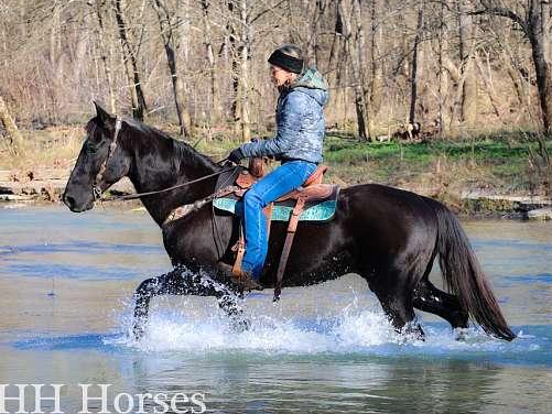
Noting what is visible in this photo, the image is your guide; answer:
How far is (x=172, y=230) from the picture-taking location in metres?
19.6

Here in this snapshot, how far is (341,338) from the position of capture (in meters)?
20.5

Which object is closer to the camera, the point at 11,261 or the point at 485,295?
the point at 485,295

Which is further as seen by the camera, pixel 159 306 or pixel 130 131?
pixel 159 306

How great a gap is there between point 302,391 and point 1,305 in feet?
28.4

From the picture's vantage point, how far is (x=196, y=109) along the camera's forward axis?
7601 centimetres

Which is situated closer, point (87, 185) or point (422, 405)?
point (422, 405)

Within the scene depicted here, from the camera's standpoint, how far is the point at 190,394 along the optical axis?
1649cm

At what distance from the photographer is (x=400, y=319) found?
19.0 meters

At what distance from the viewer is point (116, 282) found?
28.3 meters

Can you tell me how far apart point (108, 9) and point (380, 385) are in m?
62.9

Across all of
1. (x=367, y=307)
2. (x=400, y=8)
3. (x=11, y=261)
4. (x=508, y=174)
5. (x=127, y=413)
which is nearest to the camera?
(x=127, y=413)

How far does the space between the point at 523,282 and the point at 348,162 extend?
24852 millimetres

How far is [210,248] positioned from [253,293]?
7.67 meters

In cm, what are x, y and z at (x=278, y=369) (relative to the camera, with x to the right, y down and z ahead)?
(2, 127, 1835)

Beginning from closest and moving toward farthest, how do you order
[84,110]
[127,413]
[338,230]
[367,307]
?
[127,413], [338,230], [367,307], [84,110]

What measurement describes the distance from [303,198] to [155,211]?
4.67 ft

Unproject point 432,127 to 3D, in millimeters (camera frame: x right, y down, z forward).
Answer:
(4397, -2245, 65976)

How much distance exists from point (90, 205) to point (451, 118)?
154 ft

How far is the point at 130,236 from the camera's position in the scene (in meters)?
39.0

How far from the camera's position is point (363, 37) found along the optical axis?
73393 millimetres

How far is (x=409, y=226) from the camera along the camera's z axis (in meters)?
18.8

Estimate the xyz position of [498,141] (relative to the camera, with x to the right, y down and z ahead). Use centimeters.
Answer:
(526, -155, 5553)
